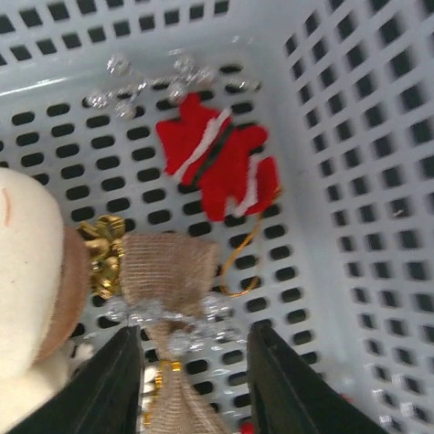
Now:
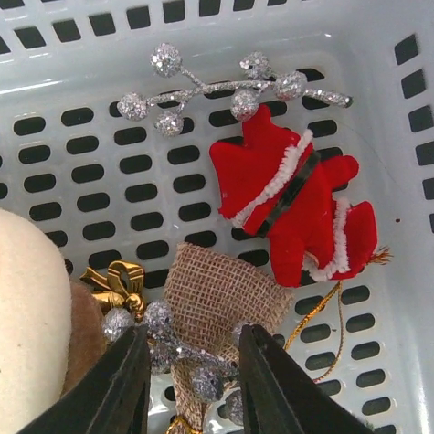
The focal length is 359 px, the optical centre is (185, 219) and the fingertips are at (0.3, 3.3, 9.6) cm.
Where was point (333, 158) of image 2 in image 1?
[247, 128]
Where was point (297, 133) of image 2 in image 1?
[217, 110]
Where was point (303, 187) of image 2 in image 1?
[223, 148]
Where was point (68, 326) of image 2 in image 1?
[61, 252]
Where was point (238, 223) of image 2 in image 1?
[177, 177]
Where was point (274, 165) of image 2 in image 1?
[200, 133]
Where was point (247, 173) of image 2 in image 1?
[182, 141]
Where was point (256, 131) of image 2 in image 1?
[187, 111]
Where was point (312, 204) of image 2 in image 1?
[229, 160]
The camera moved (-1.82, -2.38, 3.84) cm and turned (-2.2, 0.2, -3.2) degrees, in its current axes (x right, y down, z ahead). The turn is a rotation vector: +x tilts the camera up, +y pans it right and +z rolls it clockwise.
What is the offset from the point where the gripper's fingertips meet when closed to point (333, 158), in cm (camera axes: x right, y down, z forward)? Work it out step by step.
Same point in image 1: (247, 128)
Lens distortion: small
Without the rotation = (247, 128) rotated by (2.2, -0.2, 3.2) degrees = (252, 117)
Disparity in x = 252 - 333 = -81 px
Pixels from centre = 252 - 185 = 67 px
Depth = (focal length · move right - pixels from centre · move ahead) / disparity = (359 · (-1.82) - 67 · 3.84) / (-81) = (-653.38 - 257.28) / (-81) = -910.66 / (-81) = 11.2 cm
Right of the camera = (x - centre x) · depth / focal length = (333 - 185) · 11.2 / 359 = 4.6 cm
Down from the camera = (y - centre y) · depth / focal length = (158 - 219) · 11.2 / 359 = -1.9 cm
Offset = (right, down, depth) - fingertips = (4.6, -1.9, 11.2) - (0.3, 3.3, 9.6) = (4.3, -5.2, 1.6) cm
Between the fingers? no
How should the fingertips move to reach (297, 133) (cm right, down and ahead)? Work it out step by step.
Same point in image 1: (217, 110)
Lens distortion: small
Without the rotation = (217, 110) rotated by (2.2, -0.2, 3.2) degrees = (223, 97)
Disparity in x = 223 - 297 = -74 px
Pixels from centre = 223 - 185 = 38 px
Depth = (focal length · move right - pixels from centre · move ahead) / disparity = (359 · (-1.82) - 38 · 3.84) / (-74) = (-653.38 - 145.92) / (-74) = -799.3 / (-74) = 10.8 cm
Right of the camera = (x - centre x) · depth / focal length = (297 - 185) · 10.8 / 359 = 3.4 cm
Down from the camera = (y - centre y) · depth / focal length = (133 - 219) · 10.8 / 359 = -2.6 cm
Offset = (right, down, depth) - fingertips = (3.4, -2.6, 10.8) - (0.3, 3.3, 9.6) = (3.1, -5.9, 1.2) cm
Between the fingers? no
